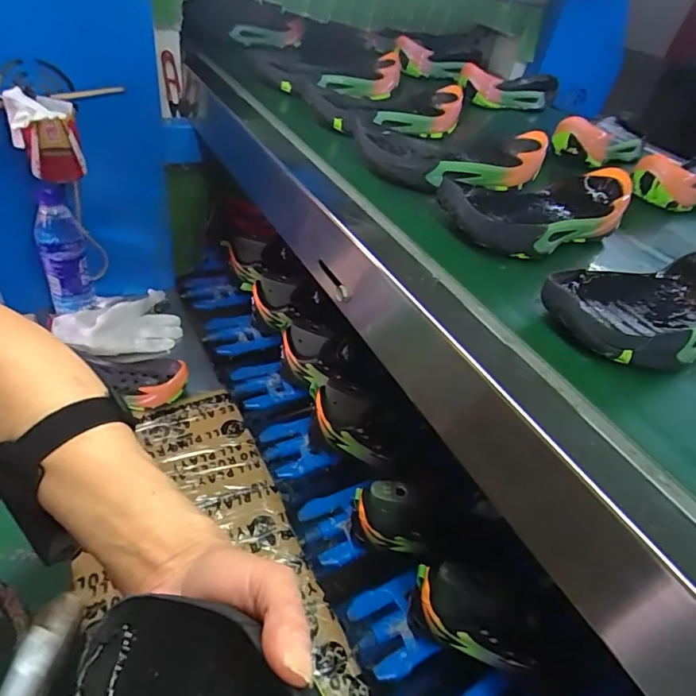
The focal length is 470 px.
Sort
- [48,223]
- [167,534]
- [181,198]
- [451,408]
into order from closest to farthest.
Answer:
[167,534], [451,408], [48,223], [181,198]

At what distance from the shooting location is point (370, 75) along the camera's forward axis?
28.96 inches

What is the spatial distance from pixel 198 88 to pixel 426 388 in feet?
2.130

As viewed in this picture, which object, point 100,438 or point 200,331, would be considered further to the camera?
point 200,331

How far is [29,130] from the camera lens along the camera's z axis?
592mm

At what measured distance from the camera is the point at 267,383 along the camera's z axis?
0.811 m

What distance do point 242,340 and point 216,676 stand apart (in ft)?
2.347

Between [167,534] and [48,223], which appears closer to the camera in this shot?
[167,534]

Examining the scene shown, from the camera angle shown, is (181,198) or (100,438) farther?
(181,198)

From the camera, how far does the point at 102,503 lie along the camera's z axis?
0.265m

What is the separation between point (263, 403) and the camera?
79.1cm

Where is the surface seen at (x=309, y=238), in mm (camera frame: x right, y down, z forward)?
(-40, -113, 490)

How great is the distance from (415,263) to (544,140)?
11.56 inches

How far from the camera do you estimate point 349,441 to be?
0.689m

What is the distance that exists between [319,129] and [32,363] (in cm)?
45.9

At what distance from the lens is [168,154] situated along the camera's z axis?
2.460ft

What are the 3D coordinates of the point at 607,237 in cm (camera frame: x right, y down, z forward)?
(26.9, -11.5, 49.3)

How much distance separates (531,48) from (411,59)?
282 mm

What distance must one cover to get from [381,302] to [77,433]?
0.235 metres

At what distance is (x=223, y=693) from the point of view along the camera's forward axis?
7.88 inches

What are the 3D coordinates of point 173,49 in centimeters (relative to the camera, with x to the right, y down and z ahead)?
(-25.8, -44.1, 70.2)

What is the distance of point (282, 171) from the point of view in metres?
0.510

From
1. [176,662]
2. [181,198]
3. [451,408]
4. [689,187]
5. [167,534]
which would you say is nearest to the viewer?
[176,662]
